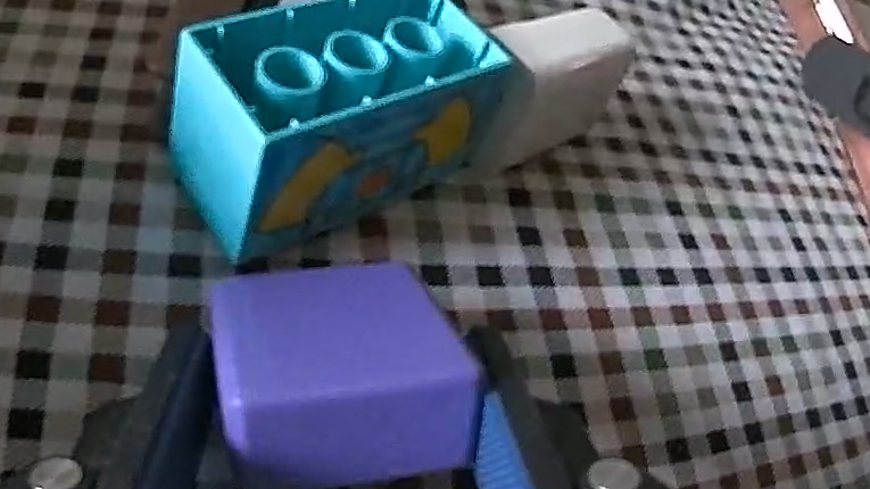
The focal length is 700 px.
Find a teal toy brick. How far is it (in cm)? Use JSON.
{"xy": [357, 89], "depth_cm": 13.3}
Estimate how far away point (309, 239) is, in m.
0.152
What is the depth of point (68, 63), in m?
0.170
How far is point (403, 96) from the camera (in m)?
0.128
